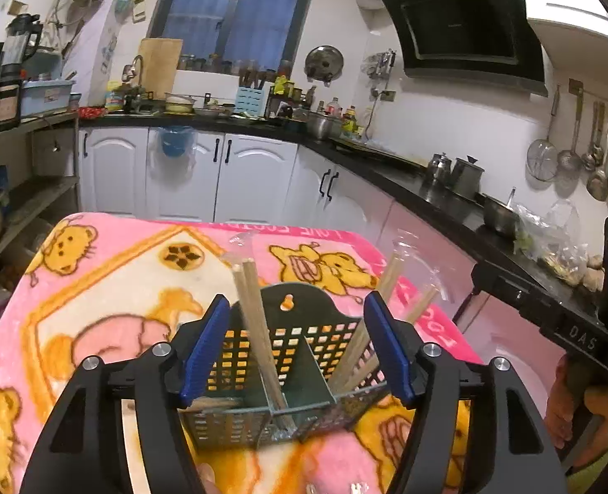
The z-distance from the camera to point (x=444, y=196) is 75.0 centimetres.
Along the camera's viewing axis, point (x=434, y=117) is 112.7 centimetres out.
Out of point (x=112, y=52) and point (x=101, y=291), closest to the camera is point (x=101, y=291).
